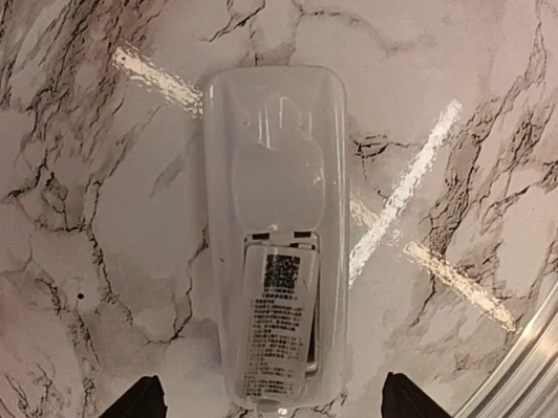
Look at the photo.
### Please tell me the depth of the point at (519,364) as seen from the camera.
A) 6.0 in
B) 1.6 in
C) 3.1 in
A

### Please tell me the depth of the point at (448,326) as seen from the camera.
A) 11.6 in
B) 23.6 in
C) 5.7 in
C

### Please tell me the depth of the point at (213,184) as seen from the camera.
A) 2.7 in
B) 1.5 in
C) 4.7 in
C

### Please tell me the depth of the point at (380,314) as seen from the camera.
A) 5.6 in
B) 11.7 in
A

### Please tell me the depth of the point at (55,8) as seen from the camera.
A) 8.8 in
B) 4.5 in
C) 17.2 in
B

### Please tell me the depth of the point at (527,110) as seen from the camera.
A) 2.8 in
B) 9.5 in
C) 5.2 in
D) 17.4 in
C

